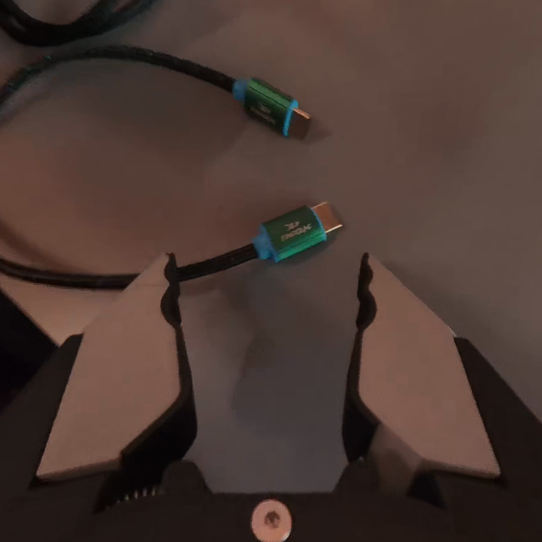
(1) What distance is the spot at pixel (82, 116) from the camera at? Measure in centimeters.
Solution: 19.9
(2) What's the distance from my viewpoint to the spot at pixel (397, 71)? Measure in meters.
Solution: 0.183
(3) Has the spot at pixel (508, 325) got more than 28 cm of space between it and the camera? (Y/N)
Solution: N
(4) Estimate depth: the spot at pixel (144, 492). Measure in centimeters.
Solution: 6.6
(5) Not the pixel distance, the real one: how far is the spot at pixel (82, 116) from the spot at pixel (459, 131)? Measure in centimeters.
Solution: 20.3
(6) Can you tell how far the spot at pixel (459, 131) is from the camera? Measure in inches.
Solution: 6.8
